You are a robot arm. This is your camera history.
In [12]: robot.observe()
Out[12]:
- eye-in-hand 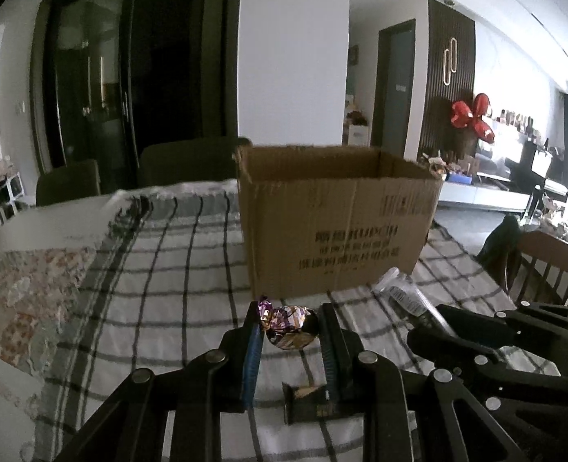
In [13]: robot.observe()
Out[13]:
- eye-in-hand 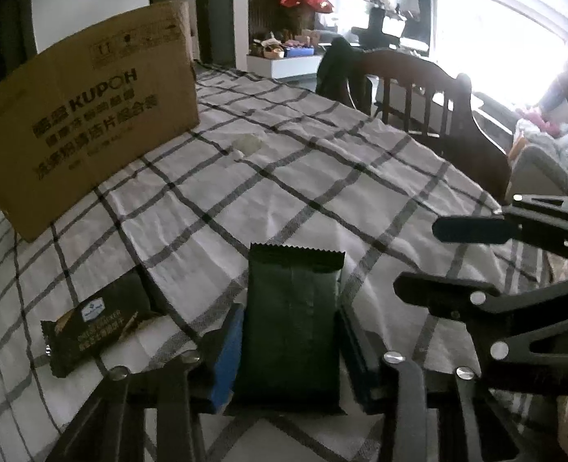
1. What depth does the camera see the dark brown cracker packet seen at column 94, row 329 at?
0.105 meters
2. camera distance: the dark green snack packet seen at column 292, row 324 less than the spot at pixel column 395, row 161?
Yes
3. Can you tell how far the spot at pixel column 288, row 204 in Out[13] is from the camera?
0.178 meters
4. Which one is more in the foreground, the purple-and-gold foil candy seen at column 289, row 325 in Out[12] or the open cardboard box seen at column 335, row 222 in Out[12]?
The purple-and-gold foil candy
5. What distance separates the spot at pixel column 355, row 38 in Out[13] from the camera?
2.593 meters
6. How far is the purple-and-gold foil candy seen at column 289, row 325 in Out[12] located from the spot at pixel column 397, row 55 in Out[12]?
3.502 meters
